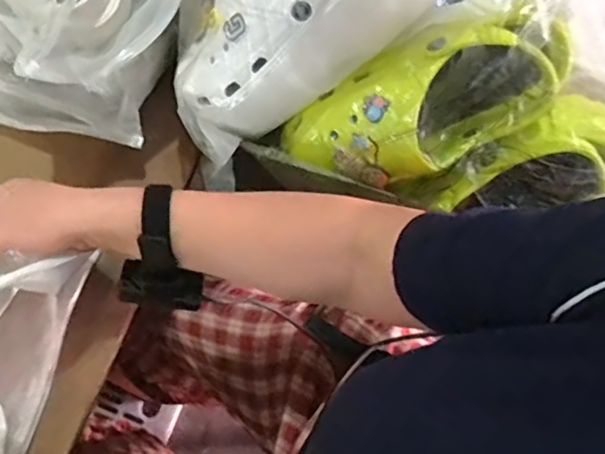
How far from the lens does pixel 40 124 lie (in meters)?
0.575

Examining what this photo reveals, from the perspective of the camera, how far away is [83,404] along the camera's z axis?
1.688 ft

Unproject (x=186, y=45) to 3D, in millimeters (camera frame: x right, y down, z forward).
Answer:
(-111, -173, 530)

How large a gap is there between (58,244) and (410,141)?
28.9 centimetres

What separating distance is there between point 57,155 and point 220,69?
0.733 ft

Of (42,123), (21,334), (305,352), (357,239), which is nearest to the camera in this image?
(357,239)

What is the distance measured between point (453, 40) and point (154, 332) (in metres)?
0.491

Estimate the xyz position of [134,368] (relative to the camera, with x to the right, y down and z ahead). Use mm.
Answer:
(-279, 234, 926)

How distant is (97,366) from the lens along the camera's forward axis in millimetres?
530

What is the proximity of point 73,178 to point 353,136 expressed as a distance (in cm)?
30.3

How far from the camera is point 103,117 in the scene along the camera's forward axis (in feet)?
1.766

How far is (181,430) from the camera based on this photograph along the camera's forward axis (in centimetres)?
108.0

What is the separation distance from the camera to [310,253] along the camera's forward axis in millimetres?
424

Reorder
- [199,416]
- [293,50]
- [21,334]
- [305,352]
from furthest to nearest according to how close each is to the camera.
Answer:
[199,416]
[305,352]
[21,334]
[293,50]

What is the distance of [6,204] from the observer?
0.424 meters

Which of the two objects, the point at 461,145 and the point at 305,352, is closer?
the point at 461,145

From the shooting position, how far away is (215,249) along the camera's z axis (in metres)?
0.425

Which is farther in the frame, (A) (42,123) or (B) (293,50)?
(A) (42,123)

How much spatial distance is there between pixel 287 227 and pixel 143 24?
0.243 metres

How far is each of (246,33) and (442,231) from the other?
231 millimetres

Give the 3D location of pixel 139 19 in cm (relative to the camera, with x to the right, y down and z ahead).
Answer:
(-15.2, -19.3, 51.2)

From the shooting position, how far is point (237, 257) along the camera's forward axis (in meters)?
0.428

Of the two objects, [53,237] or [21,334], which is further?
[21,334]
